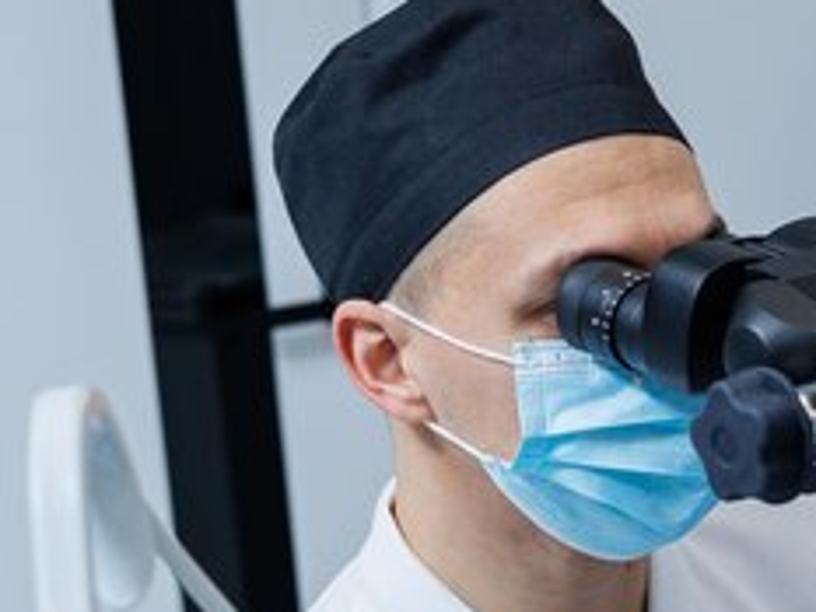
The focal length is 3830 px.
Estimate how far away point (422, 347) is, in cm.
214.4
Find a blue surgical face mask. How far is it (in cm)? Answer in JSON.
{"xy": [590, 449], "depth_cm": 206.9}
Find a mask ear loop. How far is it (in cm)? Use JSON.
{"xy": [446, 337], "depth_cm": 211.9}
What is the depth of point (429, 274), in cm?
212.7
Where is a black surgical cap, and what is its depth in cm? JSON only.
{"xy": [450, 113], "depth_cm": 209.7}
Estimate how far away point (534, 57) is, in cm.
210.4
